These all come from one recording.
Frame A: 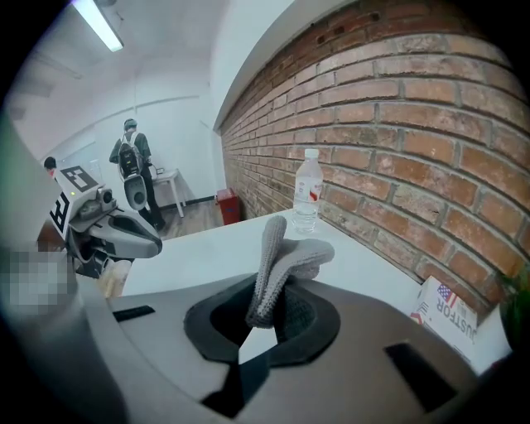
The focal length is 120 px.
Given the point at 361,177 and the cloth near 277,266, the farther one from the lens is the point at 361,177.
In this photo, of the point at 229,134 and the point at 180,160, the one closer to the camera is the point at 229,134.
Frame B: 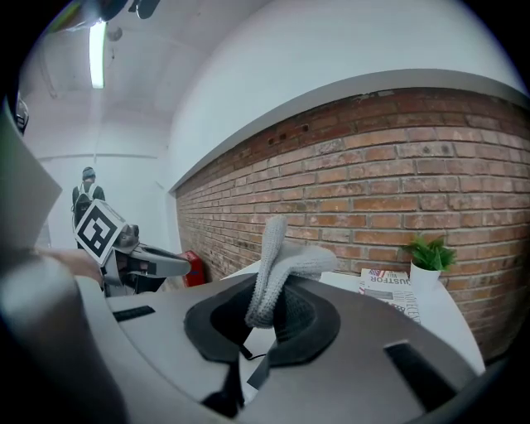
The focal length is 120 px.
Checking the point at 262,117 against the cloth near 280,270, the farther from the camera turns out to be the point at 262,117.
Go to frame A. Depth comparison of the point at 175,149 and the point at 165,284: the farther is the point at 175,149.
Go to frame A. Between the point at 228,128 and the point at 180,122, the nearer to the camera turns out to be the point at 228,128.
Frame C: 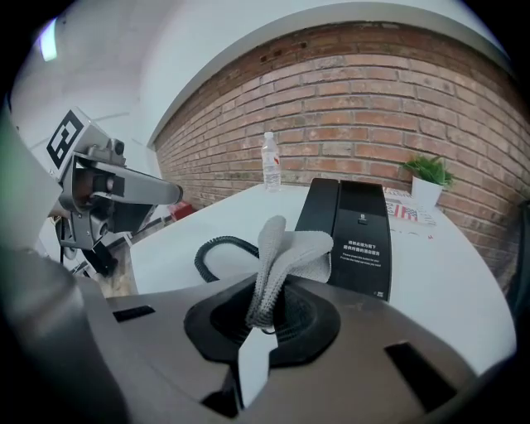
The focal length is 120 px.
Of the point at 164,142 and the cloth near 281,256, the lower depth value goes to the cloth near 281,256.
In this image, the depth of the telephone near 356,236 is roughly 0.13 meters.
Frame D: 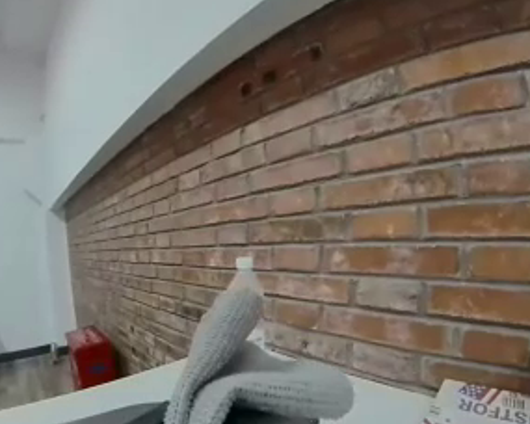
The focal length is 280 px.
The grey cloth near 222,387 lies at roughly 0.08 meters from the camera.
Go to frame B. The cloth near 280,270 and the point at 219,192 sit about 0.99 meters from each other.
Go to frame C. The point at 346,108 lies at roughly 0.32 meters from the camera.
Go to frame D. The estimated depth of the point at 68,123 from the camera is 1.46 meters.
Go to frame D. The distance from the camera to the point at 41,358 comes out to 1.81 meters.
